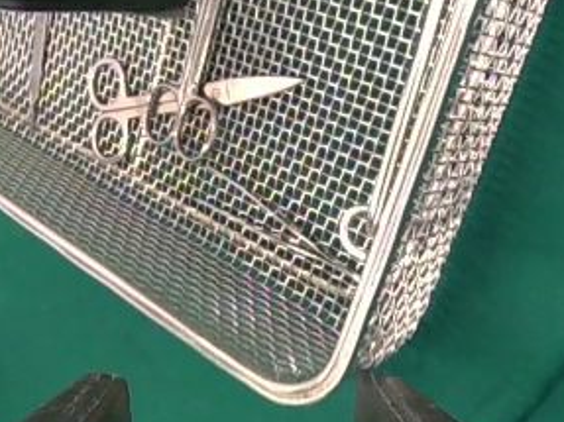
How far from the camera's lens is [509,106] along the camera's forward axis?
0.273 metres

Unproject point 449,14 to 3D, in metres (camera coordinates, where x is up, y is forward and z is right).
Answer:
(0.051, 0.212, 0.044)

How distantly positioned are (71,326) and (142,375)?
61 mm

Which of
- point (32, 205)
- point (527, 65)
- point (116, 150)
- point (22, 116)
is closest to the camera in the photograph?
point (527, 65)

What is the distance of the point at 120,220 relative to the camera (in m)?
0.357

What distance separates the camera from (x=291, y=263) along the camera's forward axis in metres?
0.324

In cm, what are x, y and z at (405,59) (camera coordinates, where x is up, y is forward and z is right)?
(5.5, 29.2, 4.5)

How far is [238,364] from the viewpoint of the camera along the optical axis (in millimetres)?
260

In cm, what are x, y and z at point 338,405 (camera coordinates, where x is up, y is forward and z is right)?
(-8.1, 31.9, 2.4)

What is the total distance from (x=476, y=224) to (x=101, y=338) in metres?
0.222

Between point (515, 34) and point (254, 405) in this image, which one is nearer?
point (515, 34)

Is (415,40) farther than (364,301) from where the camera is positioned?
Yes

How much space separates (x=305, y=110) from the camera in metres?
0.320

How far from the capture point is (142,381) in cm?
39.3

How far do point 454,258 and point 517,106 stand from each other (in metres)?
0.057

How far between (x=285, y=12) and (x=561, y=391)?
0.181 m

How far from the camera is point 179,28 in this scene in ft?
1.188

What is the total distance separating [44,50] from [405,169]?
0.897ft

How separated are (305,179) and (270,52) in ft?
0.189

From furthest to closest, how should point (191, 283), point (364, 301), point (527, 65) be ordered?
point (191, 283) → point (527, 65) → point (364, 301)

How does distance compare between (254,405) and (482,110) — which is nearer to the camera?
(482,110)

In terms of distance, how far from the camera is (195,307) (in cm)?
29.1

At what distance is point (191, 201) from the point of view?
36.0 cm
